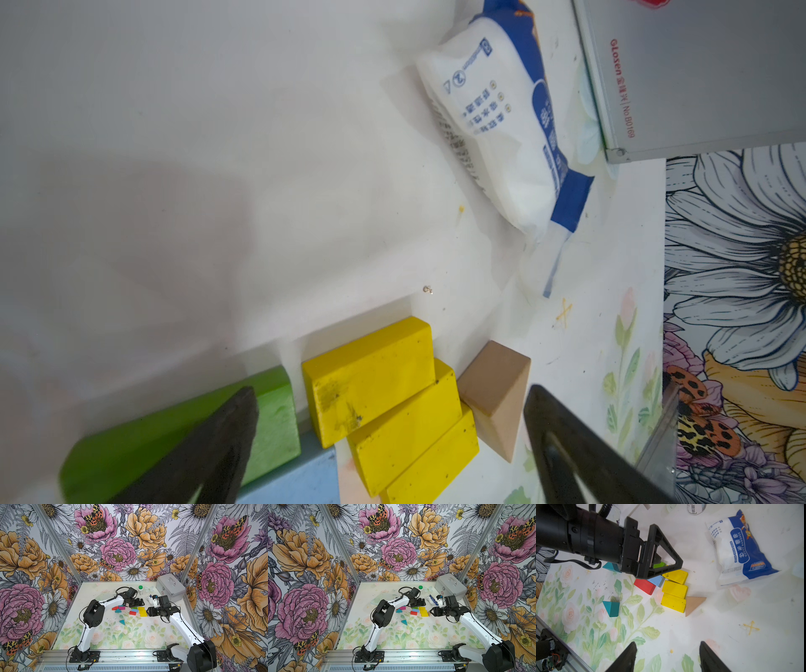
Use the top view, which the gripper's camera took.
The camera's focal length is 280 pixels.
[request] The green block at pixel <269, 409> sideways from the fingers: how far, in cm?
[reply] left by 4.6 cm
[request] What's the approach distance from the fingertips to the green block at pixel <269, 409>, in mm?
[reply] roughly 5 mm
